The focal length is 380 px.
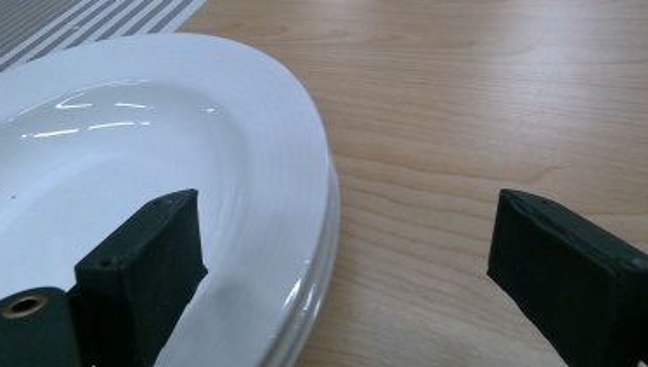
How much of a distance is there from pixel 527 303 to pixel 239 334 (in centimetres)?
6.9

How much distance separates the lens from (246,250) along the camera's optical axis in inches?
4.54

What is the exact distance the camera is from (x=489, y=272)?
93mm

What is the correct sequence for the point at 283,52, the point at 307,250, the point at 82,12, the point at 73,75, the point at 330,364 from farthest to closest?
the point at 82,12
the point at 283,52
the point at 73,75
the point at 330,364
the point at 307,250

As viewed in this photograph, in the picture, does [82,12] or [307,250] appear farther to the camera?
[82,12]

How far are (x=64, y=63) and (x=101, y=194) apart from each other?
0.247ft

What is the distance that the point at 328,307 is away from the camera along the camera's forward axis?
0.480 feet

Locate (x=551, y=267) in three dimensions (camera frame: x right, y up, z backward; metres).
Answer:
(0.044, -0.016, -0.073)

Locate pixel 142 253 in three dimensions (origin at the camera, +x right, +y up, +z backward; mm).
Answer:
(-32, -12, -65)

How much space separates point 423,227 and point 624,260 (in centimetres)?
10.1

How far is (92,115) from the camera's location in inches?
7.27

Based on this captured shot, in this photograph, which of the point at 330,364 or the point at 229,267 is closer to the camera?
the point at 229,267

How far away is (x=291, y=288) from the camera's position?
0.344 ft

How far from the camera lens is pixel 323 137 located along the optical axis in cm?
13.8

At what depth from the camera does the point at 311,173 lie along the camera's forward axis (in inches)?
5.09

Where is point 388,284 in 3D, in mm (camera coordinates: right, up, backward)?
(26, -40, -149)

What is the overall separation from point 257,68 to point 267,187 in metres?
0.062

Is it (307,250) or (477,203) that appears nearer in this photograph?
(307,250)

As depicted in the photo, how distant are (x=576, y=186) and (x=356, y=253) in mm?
101

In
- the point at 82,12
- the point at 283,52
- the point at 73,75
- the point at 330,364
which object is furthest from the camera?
the point at 82,12

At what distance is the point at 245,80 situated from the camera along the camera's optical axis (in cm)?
16.1

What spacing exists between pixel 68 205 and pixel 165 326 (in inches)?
5.42

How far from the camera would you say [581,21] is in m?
0.240
